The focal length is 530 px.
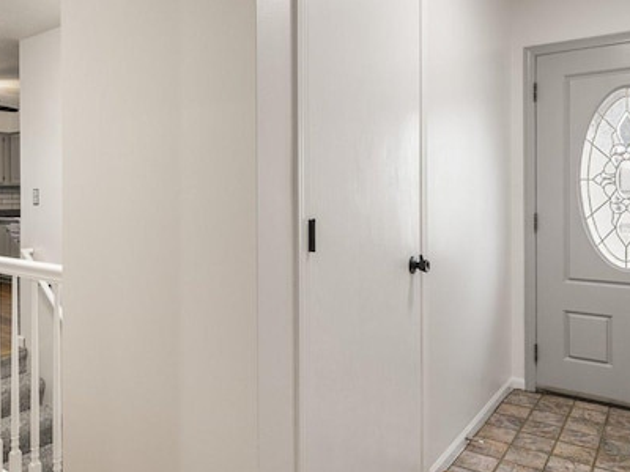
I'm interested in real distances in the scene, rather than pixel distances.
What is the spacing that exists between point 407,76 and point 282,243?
102 cm

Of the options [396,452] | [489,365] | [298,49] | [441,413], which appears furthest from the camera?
[489,365]

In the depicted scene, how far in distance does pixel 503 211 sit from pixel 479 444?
1.37 m

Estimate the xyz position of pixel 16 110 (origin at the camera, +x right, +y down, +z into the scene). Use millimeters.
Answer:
(-4144, -1742, 7180)

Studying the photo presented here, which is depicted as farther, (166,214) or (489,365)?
(489,365)

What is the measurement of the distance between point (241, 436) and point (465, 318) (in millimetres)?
1689

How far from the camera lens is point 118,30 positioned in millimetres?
1586

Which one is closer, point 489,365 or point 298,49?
point 298,49

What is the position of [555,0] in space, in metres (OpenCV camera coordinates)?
(1.50, -1.47, 3.29)

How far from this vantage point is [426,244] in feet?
7.49

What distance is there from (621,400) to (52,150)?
4.24 meters

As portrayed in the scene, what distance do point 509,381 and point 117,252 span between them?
2.83 m

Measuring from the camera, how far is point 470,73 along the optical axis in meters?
2.74

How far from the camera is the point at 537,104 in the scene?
3.43 m

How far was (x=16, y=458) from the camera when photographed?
85.5 inches

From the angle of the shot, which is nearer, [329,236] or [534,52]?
[329,236]

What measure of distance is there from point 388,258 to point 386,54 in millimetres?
753

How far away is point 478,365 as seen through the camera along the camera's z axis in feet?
9.80

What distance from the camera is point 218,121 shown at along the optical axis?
138 cm

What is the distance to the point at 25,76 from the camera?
13.6 feet

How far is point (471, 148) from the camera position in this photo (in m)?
2.79

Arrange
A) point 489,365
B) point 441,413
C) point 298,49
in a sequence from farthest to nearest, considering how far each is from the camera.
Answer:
1. point 489,365
2. point 441,413
3. point 298,49

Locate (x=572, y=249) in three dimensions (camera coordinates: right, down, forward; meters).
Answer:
(1.59, 0.07, 3.39)
